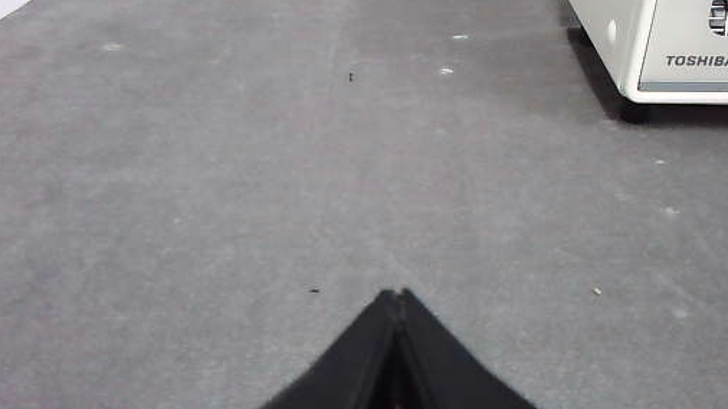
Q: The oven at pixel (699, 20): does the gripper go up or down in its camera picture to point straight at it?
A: up
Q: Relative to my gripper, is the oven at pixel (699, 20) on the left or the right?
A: right
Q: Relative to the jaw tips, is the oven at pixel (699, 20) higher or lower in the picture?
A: higher
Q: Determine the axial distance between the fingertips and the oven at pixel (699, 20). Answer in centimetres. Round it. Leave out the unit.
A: 29
